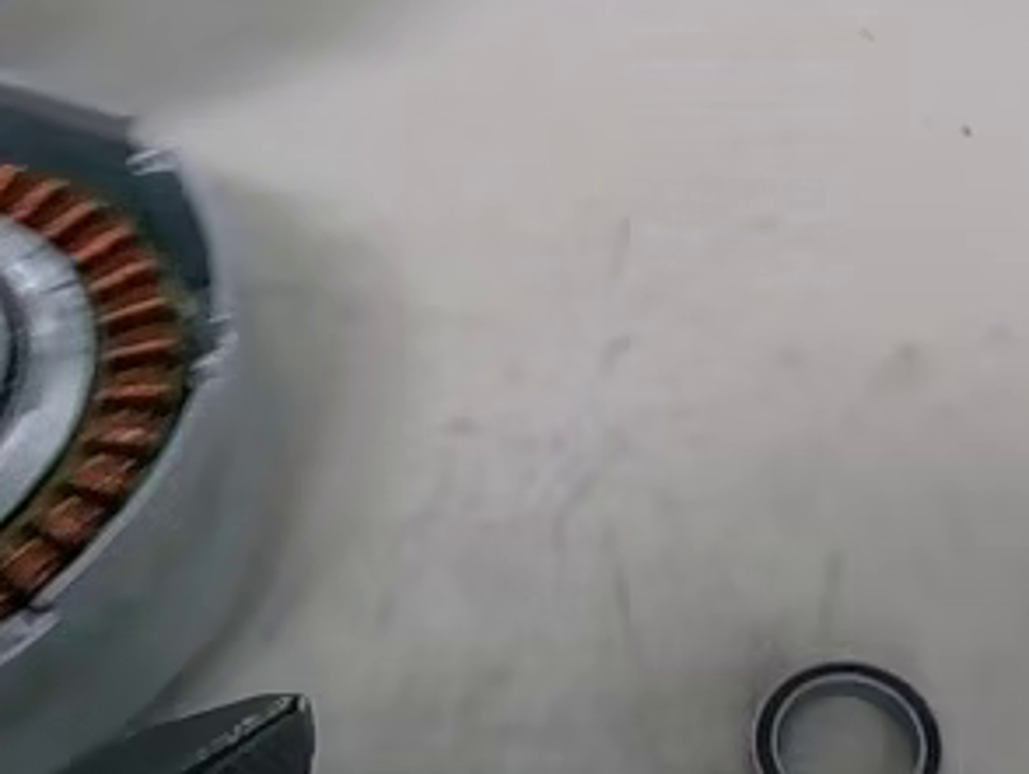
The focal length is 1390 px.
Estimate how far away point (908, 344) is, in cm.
16.8
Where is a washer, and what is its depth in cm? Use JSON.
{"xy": [845, 681], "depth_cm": 14.4}
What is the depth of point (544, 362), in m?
0.17
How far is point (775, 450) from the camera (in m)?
0.16
